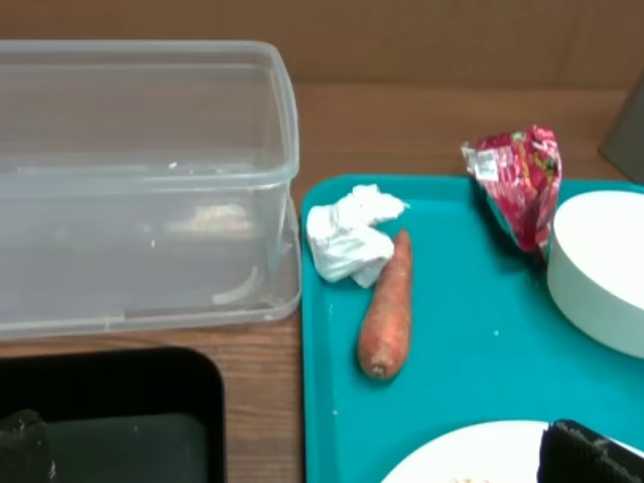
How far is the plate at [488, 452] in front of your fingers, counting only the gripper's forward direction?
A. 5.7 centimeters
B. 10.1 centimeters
B.
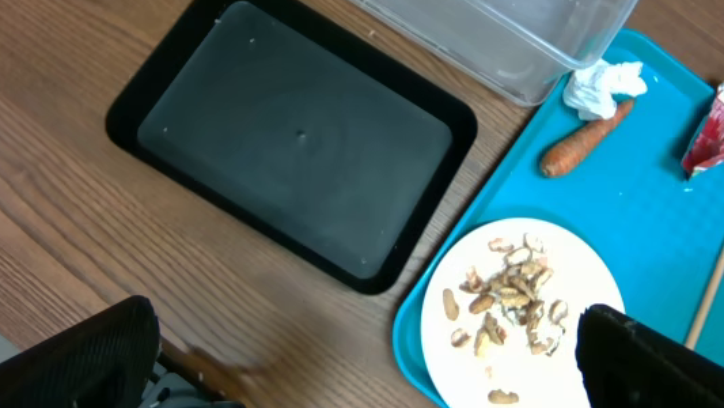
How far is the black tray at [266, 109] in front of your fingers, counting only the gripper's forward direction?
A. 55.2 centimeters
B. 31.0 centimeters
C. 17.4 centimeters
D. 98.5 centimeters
B.
